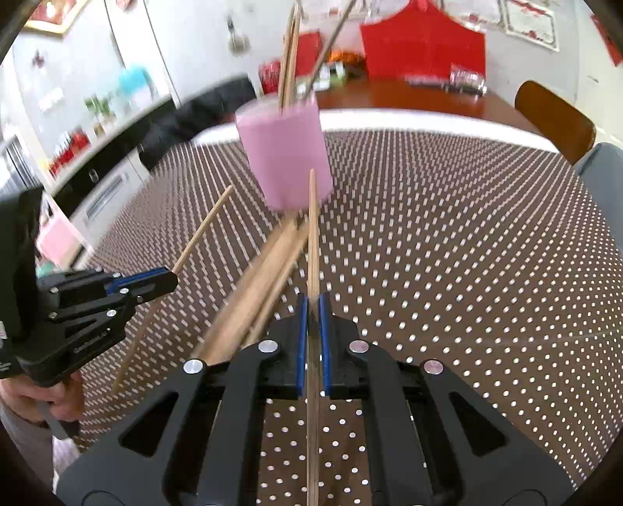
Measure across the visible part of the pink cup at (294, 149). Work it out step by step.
Real span: about 7.8 cm
Edges: (248, 159), (325, 144)
Span in pixels = sqrt((325 - 248)^2 + (159 - 144)^2) = 78 px
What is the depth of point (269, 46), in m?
0.778
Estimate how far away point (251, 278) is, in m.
0.212
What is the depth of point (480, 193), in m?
0.220
